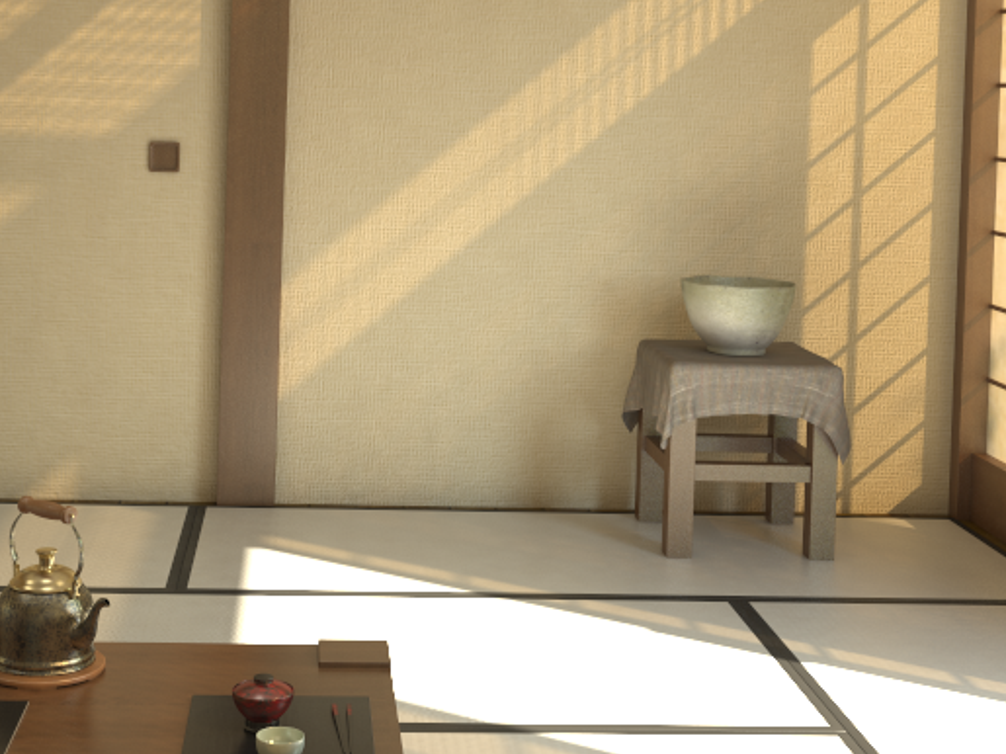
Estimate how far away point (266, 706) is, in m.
2.75
